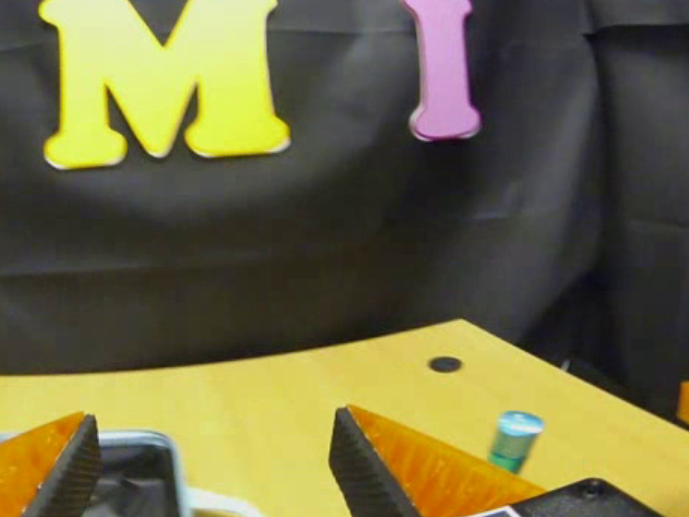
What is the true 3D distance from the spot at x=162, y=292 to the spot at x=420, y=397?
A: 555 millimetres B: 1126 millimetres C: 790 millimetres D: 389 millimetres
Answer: D
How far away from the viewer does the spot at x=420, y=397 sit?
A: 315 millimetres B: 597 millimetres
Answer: B
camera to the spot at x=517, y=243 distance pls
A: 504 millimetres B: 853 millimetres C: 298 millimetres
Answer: B
